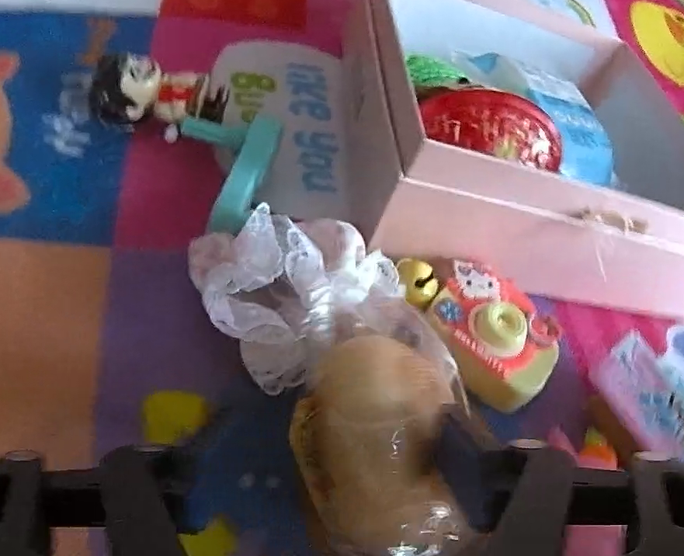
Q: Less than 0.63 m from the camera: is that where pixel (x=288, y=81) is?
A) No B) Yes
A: B
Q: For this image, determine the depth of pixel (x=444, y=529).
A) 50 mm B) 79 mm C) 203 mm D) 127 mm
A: D
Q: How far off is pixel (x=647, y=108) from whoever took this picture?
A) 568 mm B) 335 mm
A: B
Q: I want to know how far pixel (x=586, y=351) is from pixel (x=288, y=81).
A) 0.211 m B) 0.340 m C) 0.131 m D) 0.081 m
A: A
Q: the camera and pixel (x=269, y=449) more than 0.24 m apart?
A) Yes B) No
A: B
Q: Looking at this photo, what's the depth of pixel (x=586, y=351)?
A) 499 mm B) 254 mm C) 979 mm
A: B
